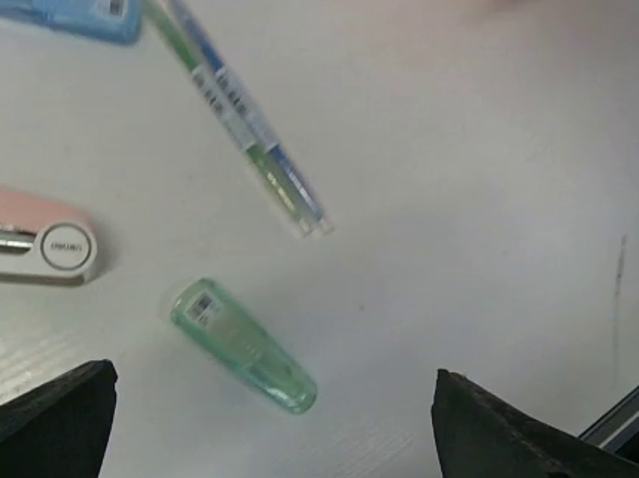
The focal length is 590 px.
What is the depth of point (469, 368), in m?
0.332
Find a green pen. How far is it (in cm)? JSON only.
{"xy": [236, 127], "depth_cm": 30.5}
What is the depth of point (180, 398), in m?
0.283
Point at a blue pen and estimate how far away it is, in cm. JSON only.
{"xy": [66, 3], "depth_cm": 27.4}
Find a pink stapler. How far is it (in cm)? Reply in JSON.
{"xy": [20, 236], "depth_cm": 25.1}
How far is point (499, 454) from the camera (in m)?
0.099
